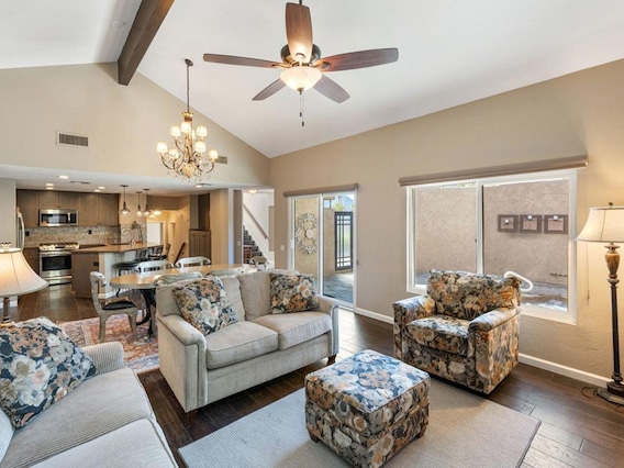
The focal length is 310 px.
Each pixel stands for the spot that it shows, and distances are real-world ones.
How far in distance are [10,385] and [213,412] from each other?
4.58 feet

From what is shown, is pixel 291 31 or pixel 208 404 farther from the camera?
pixel 208 404

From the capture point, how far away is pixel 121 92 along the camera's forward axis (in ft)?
15.8

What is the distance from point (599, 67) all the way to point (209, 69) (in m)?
4.50

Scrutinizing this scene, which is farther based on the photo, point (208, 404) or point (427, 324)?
point (427, 324)

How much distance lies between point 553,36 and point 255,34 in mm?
2942

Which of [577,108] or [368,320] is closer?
[577,108]

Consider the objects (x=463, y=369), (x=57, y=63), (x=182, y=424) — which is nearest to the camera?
(x=182, y=424)

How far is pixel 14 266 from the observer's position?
2.15 metres

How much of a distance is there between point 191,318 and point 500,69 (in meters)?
3.93

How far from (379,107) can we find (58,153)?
15.1ft

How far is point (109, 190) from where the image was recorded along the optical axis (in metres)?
7.83

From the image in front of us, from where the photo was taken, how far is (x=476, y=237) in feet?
13.1

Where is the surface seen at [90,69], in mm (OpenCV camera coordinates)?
(-3313, -2454, 4538)

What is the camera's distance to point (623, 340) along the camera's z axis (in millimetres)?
2953

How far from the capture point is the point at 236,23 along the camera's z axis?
350 centimetres

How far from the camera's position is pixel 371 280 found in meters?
5.02

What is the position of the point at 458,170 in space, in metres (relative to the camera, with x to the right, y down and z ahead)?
(1.82, -0.79, 3.99)

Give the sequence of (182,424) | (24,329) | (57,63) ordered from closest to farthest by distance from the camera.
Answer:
1. (24,329)
2. (182,424)
3. (57,63)

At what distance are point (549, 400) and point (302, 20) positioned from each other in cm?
355

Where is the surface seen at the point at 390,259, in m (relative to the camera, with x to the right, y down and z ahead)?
(1.17, 0.39, 4.76)

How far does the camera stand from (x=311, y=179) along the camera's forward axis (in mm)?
5958

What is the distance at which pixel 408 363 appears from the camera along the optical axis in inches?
126
